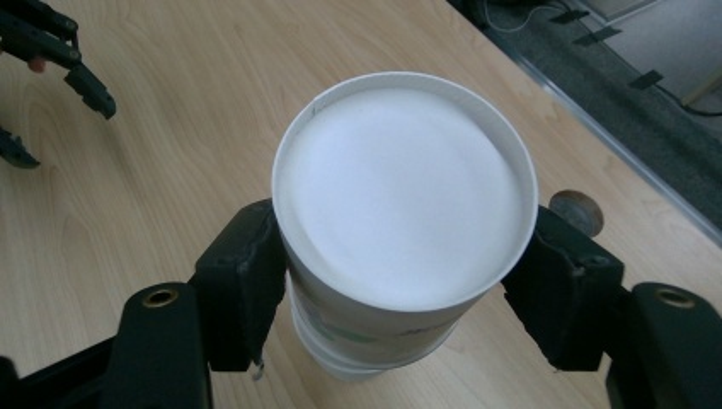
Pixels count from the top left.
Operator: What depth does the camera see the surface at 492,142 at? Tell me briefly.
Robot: 9 cm.
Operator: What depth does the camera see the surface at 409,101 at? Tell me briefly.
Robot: 9 cm.
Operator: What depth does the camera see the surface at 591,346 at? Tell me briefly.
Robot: 7 cm.
